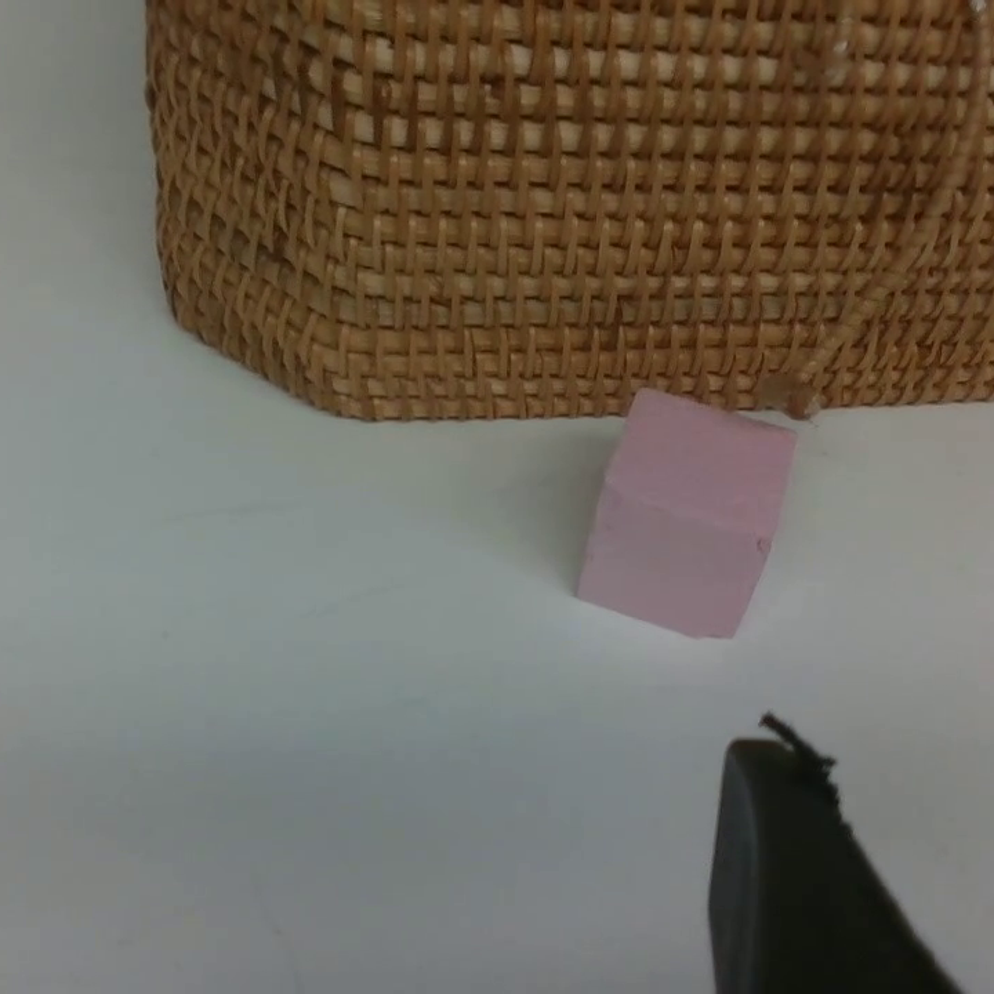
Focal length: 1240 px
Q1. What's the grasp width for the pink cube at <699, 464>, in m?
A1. Close to 0.034 meters.

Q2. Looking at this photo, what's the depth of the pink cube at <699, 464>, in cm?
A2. 25.1 centimeters from the camera.

